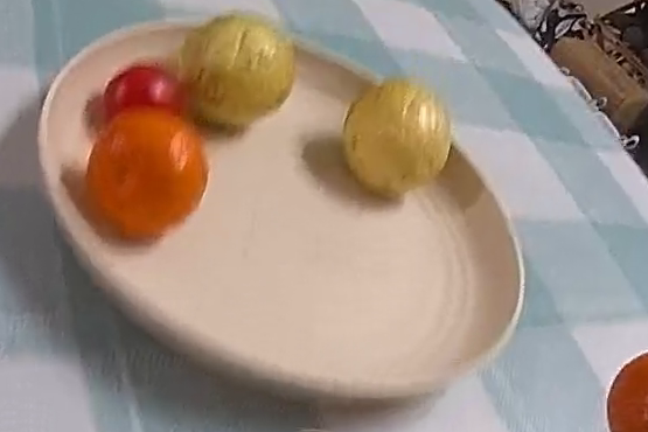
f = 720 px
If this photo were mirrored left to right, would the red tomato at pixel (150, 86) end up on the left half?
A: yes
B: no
B
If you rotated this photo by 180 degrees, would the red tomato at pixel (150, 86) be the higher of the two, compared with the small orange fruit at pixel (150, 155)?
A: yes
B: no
B
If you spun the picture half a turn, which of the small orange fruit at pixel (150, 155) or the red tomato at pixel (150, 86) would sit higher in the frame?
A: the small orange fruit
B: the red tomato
A
